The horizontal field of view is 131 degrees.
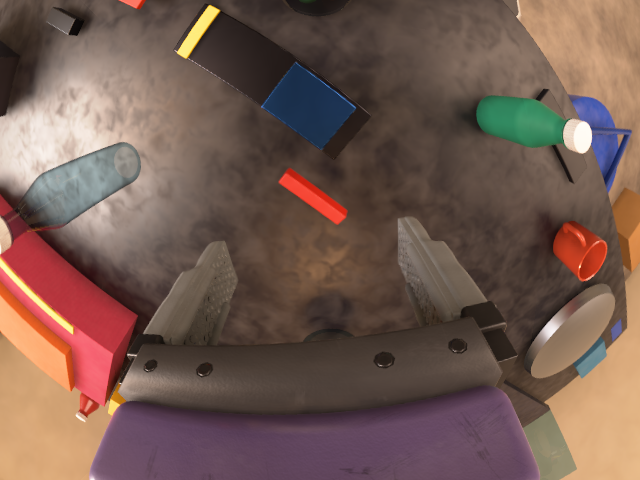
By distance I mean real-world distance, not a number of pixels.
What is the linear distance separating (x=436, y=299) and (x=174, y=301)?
0.328 ft

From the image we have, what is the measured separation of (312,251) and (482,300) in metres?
0.362

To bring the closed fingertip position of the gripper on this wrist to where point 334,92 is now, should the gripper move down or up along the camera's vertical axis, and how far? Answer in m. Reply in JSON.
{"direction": "up", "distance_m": 0.155}

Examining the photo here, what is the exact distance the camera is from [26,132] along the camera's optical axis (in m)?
0.310

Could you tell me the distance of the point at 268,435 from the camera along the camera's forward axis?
0.142 ft

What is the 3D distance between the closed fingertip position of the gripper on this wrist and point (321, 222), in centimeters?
26.1

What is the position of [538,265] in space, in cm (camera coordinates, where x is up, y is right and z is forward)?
(-5.3, 45.1, 45.3)

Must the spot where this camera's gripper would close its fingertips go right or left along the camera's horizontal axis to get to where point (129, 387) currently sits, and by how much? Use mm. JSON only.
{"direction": "left", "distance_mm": 46}

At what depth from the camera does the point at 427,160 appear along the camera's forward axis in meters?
0.365

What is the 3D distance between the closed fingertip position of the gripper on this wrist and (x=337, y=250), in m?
0.284

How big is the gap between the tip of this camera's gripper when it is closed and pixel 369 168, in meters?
0.254

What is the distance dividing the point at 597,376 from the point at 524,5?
9.284 ft

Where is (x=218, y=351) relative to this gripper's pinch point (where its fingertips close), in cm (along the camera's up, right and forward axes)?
(-2.3, -2.2, -8.8)

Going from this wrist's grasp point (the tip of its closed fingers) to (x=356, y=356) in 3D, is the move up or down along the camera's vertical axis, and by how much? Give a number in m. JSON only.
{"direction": "down", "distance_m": 0.020}

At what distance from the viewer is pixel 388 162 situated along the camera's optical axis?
1.208 feet

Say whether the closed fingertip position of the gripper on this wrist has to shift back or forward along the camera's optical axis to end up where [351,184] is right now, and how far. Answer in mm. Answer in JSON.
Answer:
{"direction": "forward", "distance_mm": 231}

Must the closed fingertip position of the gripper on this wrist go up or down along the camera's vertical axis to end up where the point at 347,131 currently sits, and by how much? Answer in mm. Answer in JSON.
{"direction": "up", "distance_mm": 148}

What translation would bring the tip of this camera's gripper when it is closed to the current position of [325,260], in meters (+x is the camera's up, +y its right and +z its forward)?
(-0.026, 0.013, 0.291)

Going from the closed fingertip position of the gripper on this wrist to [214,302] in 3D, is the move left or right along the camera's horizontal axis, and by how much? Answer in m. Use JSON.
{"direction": "left", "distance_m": 0.047}

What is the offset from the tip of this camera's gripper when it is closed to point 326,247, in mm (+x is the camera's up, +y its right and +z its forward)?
(-5, 14, 279)
